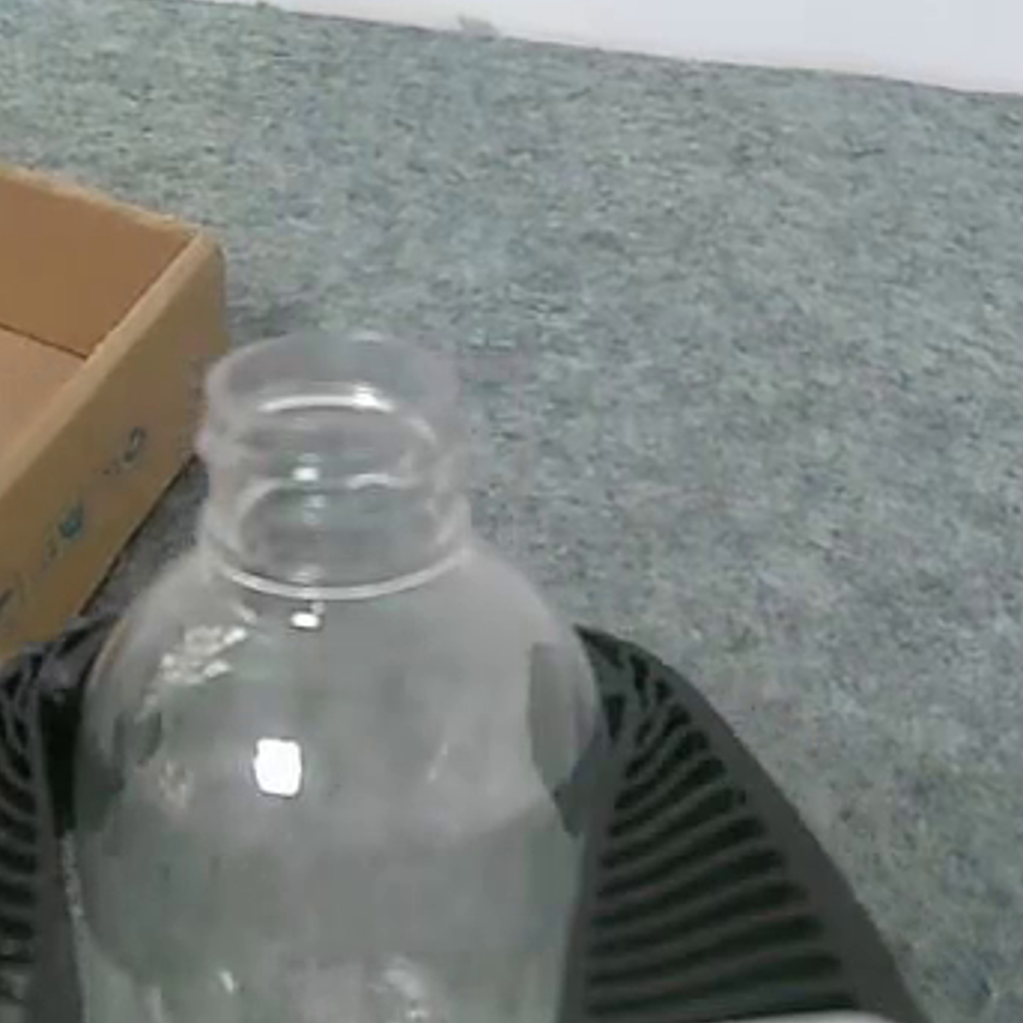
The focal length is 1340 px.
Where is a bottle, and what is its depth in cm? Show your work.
Pixel: (338, 735)
Edges: (85, 714), (597, 714)
Apparent size = 597 − 85 = 512 px
Real size ≈ 4.3 cm
Depth = focal length × real size / apparent size = 1340 × 4.3 / 512 = 11.3 cm
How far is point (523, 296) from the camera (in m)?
0.336
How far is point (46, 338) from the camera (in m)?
0.316
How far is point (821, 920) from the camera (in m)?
0.087
